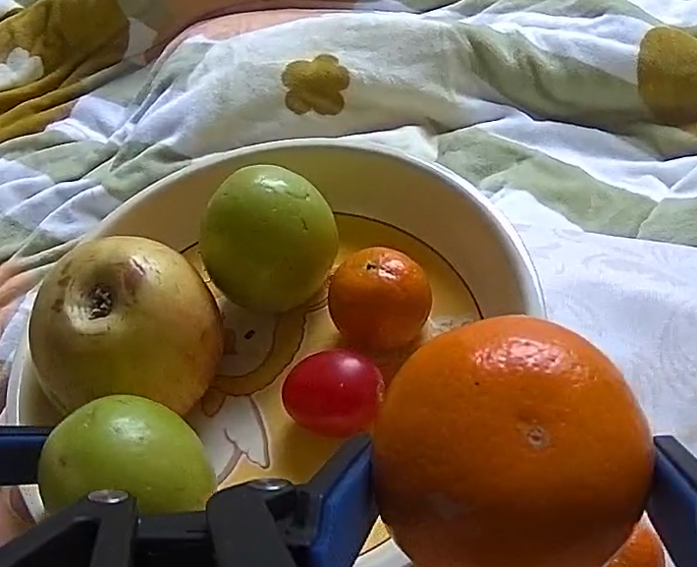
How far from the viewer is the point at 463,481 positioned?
0.367ft

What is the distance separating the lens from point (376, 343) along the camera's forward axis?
25.0 centimetres

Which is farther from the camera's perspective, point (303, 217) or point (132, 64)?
point (132, 64)

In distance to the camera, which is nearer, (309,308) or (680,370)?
(680,370)

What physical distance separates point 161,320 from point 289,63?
1.585ft

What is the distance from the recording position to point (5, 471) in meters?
0.199

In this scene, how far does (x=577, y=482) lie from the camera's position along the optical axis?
108mm

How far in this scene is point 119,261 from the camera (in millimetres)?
235

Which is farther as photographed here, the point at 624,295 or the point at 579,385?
the point at 624,295

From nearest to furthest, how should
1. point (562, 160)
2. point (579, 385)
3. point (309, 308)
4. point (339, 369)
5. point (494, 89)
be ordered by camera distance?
point (579, 385) < point (339, 369) < point (309, 308) < point (562, 160) < point (494, 89)

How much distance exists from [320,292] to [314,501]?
0.184 metres

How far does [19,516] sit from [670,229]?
41.8cm

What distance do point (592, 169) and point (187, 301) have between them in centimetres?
42.3

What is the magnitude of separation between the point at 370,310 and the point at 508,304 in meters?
0.047

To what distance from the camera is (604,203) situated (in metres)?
0.533

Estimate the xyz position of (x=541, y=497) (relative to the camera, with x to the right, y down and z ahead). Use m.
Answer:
(0.029, 0.034, 0.108)

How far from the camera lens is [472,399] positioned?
0.116 meters

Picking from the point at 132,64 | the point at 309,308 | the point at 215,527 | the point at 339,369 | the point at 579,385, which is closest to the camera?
the point at 215,527

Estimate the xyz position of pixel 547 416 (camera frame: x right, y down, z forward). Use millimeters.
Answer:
(31, 21, 112)

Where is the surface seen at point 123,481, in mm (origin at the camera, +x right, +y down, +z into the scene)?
(-65, 54, 193)

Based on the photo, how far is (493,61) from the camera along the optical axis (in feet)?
2.063

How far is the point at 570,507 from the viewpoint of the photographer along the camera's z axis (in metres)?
0.108

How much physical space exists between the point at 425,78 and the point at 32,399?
1.586 ft
